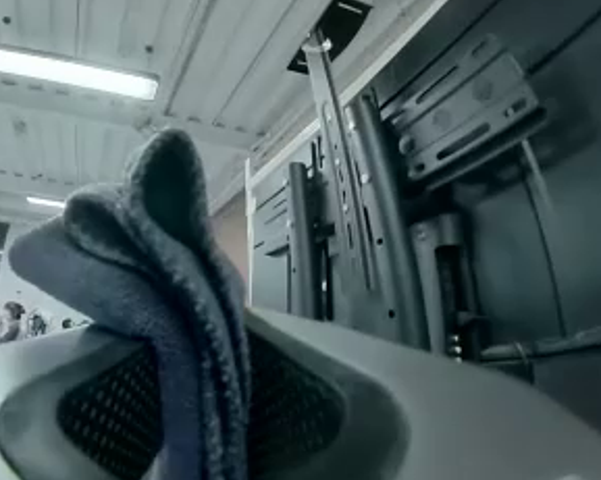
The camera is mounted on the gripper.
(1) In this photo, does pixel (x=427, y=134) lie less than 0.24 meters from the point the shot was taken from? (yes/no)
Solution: No.
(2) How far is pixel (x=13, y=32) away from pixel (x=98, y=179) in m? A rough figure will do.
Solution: 2.4
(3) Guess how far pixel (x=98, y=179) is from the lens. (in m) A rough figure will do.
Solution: 3.3
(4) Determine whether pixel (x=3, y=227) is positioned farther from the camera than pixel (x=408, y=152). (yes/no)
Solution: Yes.
